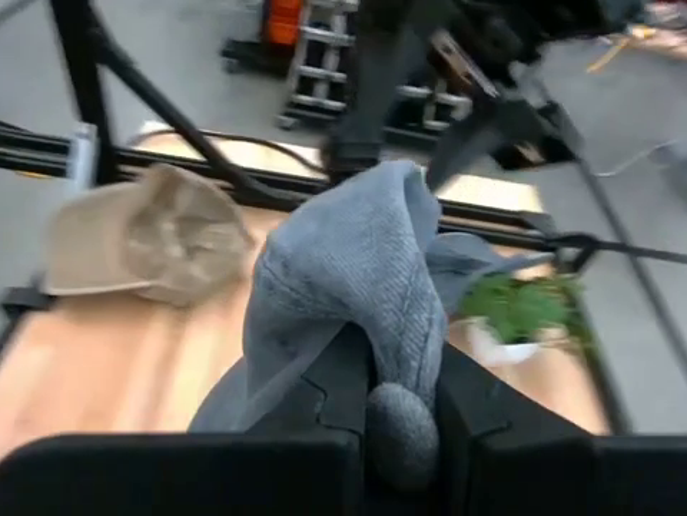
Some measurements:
Is it the case that pixel (x=606, y=141) lies farther from the camera than pixel (x=75, y=204)? Return JSON.
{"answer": true}
Which is farther from the spot the photo was taken from, pixel (x=402, y=258) or pixel (x=56, y=92)? Return JSON.
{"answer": "pixel (x=56, y=92)"}
Relative to the camera, is pixel (x=89, y=128) nearer than pixel (x=554, y=141)? Return JSON.
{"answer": false}
From where this photo was taken, how far away is pixel (x=332, y=148)? Measure in cm. Return JSON.
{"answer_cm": 66.5}
Measure how far pixel (x=606, y=141) and pixel (x=89, y=128) are from each other. Measure in cm. Return JSON.
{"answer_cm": 322.4}
